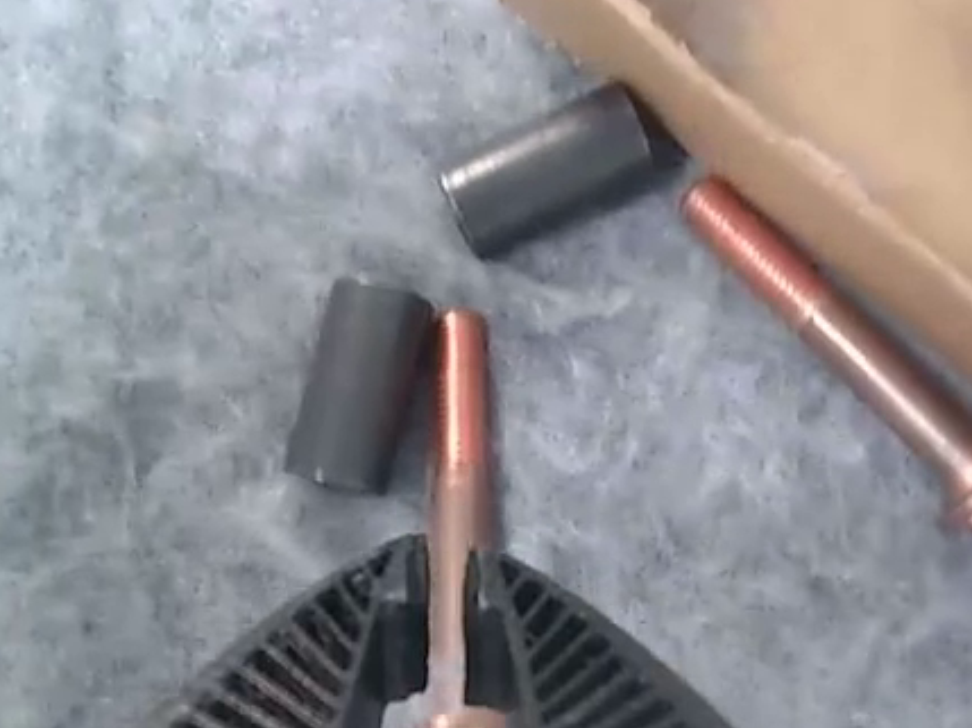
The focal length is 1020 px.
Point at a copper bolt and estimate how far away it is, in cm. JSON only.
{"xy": [458, 432], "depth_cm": 17.8}
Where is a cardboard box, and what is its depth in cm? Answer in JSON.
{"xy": [803, 157], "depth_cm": 15.0}
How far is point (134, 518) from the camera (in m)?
0.191
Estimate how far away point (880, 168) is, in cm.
17.9
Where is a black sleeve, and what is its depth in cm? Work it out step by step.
Pixel: (359, 384)
Edge pixels: (336, 491), (392, 287)
Size in pixels = √((392 − 336)² + (491 − 287)²) = 212 px
True size ≈ 3.7 cm
Depth = focal length × true size / size in pixels = 1020 × 3.7 / 212 = 17.8 cm
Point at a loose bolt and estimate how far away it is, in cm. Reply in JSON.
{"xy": [866, 366], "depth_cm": 16.6}
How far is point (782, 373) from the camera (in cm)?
17.6
